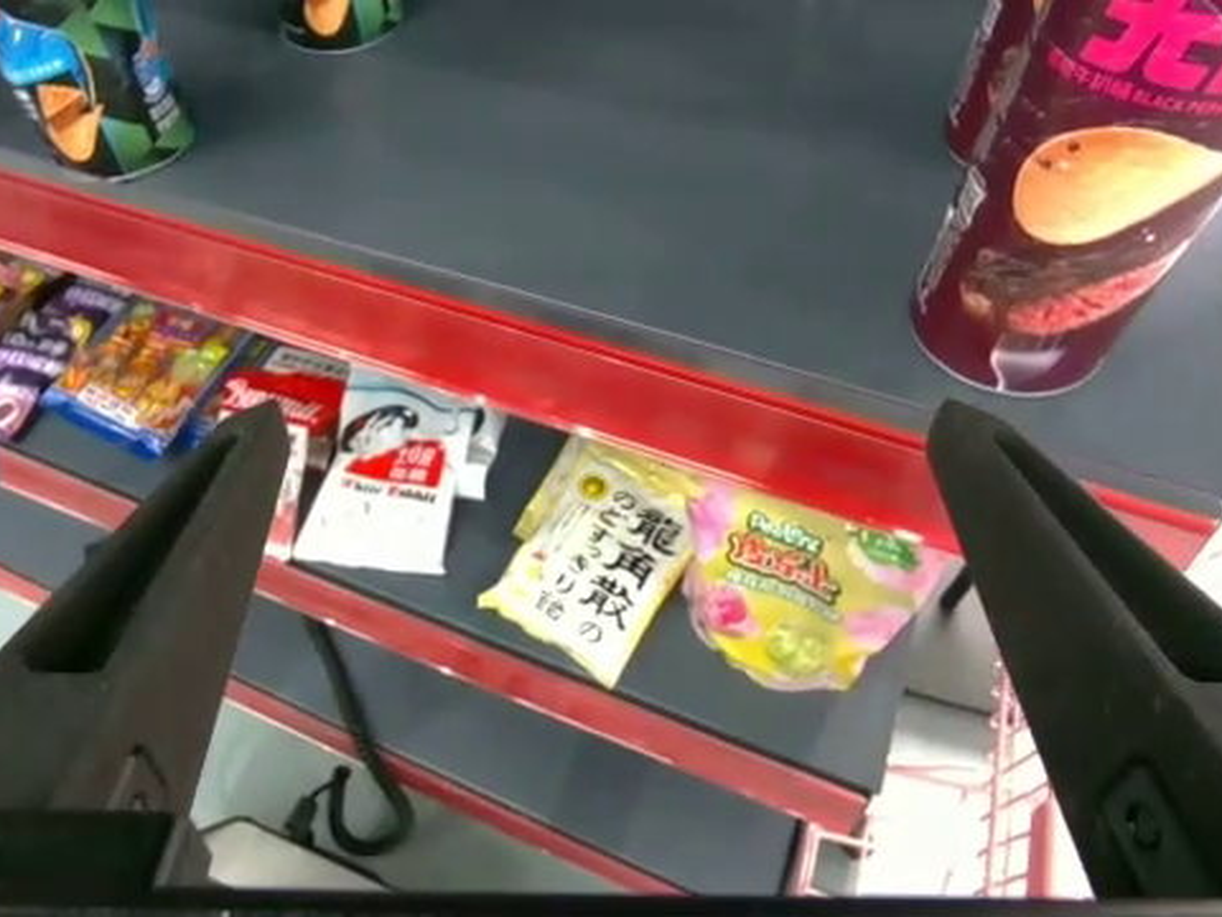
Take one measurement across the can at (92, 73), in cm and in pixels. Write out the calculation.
Actual span ≈ 5.9 cm
Edges: (18, 100), (159, 49)
Span in the image = √((159 - 18)² + (100 - 49)²) = 150 px
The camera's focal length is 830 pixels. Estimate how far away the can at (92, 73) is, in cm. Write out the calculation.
Depth = focal length × actual span / span in the image = 830 × 5.9 / 150 = 32.6 cm
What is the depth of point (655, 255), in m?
0.326
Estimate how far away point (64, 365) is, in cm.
85.9
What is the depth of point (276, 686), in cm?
110.3
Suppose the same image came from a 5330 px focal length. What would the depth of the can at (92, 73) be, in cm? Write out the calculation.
Depth = focal length × actual span / span in the image = 5330 × 5.9 / 150 = 209.6 cm
